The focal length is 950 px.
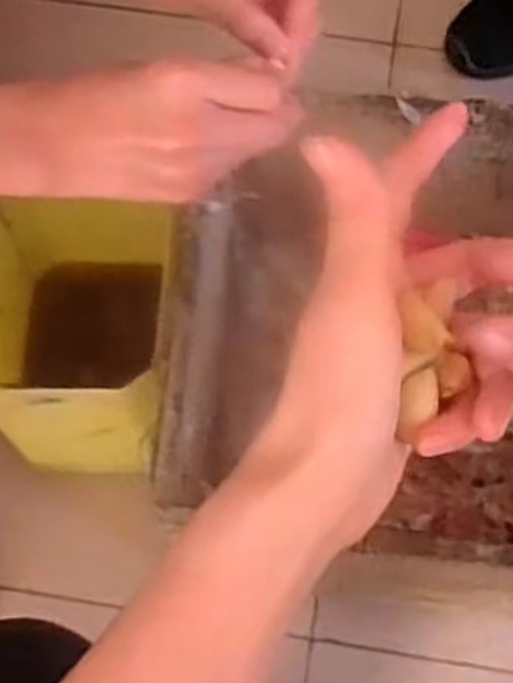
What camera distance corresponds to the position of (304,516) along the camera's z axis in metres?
0.27

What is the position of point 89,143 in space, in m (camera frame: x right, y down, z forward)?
(-0.071, -0.086, 0.407)

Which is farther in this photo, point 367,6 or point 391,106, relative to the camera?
point 367,6

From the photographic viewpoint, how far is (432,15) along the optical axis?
0.99 m

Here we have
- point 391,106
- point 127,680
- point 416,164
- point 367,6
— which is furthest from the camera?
point 367,6

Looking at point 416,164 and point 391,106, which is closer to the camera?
point 416,164

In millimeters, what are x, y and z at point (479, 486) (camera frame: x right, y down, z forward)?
(173, 112, 731)

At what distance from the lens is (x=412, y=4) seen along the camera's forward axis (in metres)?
1.00

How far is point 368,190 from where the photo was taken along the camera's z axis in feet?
0.91

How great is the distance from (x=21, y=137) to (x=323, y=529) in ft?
0.74

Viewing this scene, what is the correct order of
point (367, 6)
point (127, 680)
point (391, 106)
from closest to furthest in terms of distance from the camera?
point (127, 680), point (391, 106), point (367, 6)

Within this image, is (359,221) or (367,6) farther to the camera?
(367,6)

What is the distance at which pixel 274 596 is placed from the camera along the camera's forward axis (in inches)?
10.59

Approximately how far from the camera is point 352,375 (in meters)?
0.27

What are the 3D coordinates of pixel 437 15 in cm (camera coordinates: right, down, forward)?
(19.2, -34.6, 98.8)

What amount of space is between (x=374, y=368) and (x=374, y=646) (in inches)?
20.45

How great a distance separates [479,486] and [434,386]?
446 millimetres

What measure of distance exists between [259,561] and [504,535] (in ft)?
1.63

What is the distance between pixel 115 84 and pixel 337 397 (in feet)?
0.63

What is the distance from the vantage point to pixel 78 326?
96.2 centimetres

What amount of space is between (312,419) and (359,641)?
51.3cm

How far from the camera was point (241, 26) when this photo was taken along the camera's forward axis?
0.44 metres

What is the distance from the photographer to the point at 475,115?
681 mm
